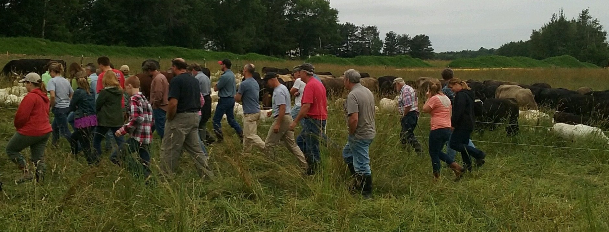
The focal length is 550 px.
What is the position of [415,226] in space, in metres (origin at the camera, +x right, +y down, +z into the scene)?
(1.07, 1.06, 5.30)

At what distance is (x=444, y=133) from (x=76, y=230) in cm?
464

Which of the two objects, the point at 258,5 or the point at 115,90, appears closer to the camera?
the point at 115,90

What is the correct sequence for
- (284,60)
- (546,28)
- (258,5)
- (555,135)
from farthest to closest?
(546,28) > (258,5) > (284,60) > (555,135)

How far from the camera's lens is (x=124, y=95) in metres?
8.76

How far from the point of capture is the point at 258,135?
10.1m

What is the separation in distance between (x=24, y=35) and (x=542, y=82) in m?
34.9

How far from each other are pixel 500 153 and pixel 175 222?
6.70 meters

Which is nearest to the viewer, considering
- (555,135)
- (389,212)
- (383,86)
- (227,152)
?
(389,212)

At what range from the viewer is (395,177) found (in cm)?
712

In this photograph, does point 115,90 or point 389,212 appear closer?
point 389,212

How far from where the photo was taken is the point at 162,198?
17.5 ft

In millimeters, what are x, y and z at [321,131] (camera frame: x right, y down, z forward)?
(223, 194, 7105)

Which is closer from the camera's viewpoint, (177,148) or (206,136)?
(177,148)

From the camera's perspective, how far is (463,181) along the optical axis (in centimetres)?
720

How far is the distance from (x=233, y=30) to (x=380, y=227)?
57.3 metres

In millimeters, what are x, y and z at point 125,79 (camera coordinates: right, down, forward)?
(-2447, -495, 7566)

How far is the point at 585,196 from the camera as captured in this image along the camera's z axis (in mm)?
5352

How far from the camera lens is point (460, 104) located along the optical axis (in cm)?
750

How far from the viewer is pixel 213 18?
6006 centimetres

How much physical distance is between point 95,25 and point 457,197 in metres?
47.8

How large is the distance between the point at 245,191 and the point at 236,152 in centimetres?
79

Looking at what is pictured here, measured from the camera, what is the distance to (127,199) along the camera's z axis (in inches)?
210
